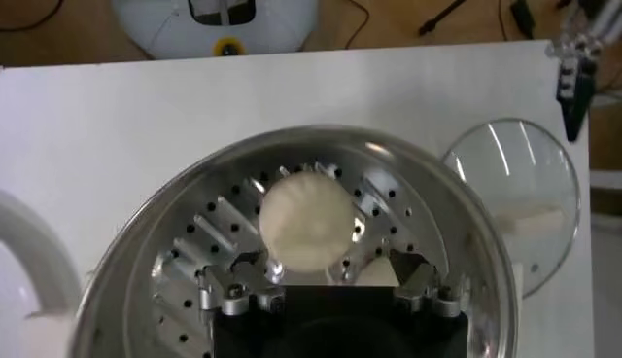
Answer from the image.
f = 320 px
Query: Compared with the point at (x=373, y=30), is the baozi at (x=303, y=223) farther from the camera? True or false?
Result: False
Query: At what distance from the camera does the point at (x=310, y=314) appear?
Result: About 14 centimeters
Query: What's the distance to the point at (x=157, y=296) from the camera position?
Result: About 24 centimeters
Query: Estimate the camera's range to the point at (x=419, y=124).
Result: About 46 centimeters
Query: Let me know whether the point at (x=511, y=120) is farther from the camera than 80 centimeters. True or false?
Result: False
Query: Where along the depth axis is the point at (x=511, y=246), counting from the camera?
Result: About 50 centimeters
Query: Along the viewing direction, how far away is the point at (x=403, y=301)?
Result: About 15 centimeters
